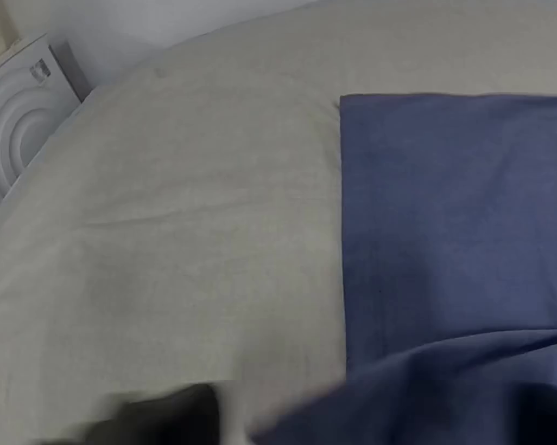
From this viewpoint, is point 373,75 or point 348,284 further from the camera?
point 373,75

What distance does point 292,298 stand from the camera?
16.8 centimetres

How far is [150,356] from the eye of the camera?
0.585ft

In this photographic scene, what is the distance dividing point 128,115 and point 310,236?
1.492ft

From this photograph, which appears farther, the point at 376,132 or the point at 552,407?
the point at 376,132

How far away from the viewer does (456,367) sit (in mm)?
112

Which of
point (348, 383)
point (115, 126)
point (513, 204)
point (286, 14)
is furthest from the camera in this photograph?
point (286, 14)

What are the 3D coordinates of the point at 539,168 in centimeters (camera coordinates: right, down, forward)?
(17.7, -4.2, 15.9)

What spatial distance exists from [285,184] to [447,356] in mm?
159

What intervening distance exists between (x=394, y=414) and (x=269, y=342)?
7.4cm

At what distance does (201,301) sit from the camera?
189mm

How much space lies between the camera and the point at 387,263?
0.159m

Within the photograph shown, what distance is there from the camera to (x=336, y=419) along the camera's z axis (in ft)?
0.394

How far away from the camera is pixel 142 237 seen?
0.827 ft

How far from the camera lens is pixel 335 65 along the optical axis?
0.343m

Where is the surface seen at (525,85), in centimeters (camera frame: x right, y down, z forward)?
(23.6, -14.8, 22.2)

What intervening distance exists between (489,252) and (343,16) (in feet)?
1.897

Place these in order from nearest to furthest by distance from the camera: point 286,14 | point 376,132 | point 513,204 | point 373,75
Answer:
1. point 513,204
2. point 376,132
3. point 373,75
4. point 286,14

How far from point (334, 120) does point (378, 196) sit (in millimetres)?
103

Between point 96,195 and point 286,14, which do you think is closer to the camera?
point 96,195

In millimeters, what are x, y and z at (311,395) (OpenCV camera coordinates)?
(12, 82, 132)

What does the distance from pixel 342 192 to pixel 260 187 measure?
6.5cm

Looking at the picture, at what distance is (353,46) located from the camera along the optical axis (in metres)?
0.378
